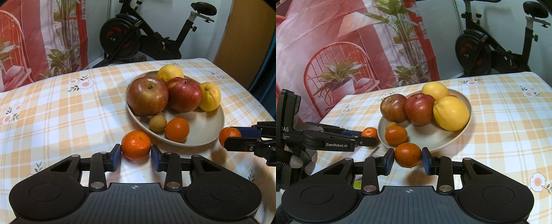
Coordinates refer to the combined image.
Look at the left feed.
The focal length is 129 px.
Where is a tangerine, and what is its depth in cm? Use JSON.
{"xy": [136, 145], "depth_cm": 14.9}
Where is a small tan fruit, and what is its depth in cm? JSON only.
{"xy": [158, 123], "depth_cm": 18.4}
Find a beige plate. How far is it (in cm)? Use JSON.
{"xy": [203, 136], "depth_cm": 19.5}
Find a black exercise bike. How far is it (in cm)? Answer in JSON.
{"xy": [138, 34], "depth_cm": 100.5}
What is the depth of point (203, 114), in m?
0.237
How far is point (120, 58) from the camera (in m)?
1.277
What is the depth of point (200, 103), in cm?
21.9
